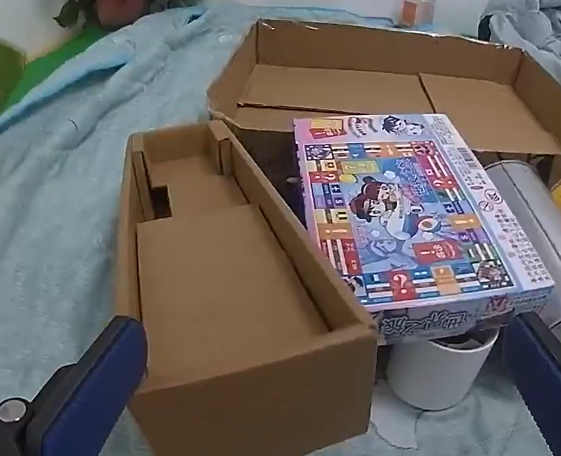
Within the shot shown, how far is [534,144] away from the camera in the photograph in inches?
19.50

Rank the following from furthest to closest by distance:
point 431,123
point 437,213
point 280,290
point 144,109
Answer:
point 144,109 > point 431,123 > point 437,213 > point 280,290

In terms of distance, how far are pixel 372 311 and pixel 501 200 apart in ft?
0.405

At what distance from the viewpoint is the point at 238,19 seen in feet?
3.078

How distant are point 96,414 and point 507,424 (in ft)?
0.815

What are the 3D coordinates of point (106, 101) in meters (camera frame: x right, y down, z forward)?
(-0.236, -0.163, 0.525)

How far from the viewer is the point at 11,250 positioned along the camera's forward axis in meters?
0.334

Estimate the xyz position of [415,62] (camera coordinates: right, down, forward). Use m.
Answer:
(0.220, -0.272, 0.647)

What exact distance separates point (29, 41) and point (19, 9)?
8.6 centimetres

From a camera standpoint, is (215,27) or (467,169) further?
(215,27)

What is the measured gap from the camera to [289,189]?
0.378m

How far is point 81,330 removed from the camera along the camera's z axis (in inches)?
11.02

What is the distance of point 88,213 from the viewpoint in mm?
378

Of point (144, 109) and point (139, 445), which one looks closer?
point (139, 445)

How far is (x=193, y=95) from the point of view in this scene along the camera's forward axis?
58.4 centimetres

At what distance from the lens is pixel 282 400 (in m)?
0.140

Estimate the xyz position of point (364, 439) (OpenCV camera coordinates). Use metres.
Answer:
(0.046, 0.126, 0.229)

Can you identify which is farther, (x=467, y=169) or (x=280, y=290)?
(x=467, y=169)

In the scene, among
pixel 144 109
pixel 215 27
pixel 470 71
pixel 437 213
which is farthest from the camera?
pixel 215 27

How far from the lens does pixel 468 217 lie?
246 mm

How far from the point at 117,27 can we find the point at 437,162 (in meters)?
0.991

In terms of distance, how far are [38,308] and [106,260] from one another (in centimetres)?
7.2

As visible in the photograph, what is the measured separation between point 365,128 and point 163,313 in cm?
20.5
